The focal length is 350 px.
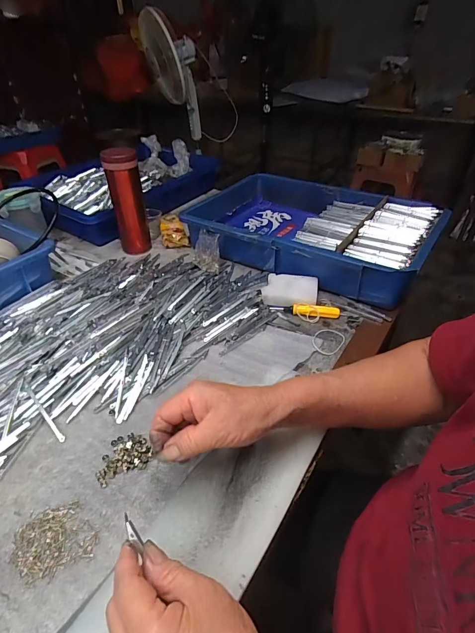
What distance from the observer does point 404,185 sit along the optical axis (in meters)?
1.455

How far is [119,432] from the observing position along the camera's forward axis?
38.6cm

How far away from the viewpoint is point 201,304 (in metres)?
0.519

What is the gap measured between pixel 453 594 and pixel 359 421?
0.491ft

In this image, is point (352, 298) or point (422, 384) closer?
point (422, 384)

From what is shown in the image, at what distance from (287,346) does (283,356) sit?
0.86 inches

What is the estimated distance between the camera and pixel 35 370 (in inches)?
16.85

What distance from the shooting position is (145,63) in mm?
1656

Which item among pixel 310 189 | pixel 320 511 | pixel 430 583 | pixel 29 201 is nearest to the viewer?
pixel 430 583

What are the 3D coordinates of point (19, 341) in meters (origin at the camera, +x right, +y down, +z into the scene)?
(-0.281, 0.032, 0.455)

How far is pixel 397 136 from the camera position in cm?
142.7

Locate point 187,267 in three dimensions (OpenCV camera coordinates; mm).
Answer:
(-91, -89, 636)

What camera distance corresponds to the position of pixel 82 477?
347mm

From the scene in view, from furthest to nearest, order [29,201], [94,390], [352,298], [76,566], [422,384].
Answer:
[29,201] > [352,298] > [94,390] > [422,384] > [76,566]

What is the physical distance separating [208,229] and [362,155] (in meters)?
1.082

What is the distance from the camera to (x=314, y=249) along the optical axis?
52.3 centimetres

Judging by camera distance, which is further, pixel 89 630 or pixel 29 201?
pixel 29 201

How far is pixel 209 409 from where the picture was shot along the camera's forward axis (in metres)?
0.288

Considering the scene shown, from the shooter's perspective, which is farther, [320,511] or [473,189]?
[473,189]

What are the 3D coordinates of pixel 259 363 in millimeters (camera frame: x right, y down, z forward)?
(28, 60, 449)

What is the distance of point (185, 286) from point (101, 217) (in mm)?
257

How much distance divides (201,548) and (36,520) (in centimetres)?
15.3

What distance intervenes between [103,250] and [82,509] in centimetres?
49.9
